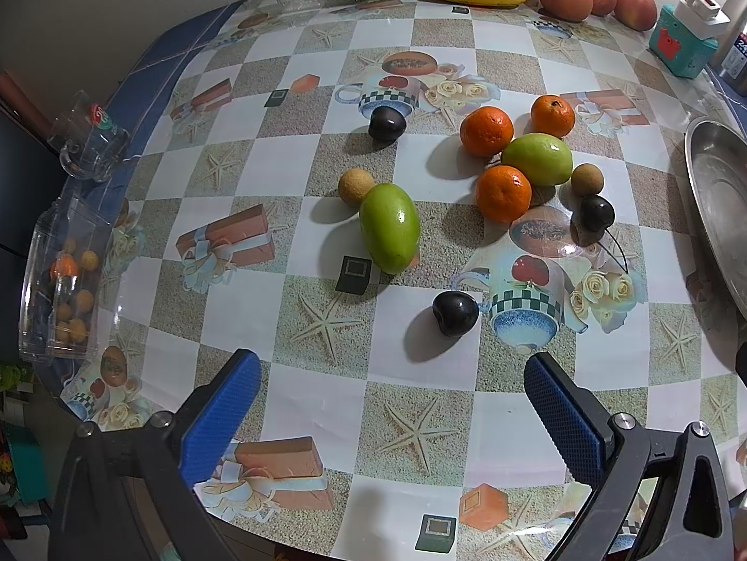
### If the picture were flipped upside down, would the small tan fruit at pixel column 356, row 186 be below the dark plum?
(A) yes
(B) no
(A) yes

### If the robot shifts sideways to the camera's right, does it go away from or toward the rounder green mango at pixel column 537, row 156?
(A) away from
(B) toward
(B) toward

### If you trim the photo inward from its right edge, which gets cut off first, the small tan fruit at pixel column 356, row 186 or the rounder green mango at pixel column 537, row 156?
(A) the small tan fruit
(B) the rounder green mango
(B) the rounder green mango

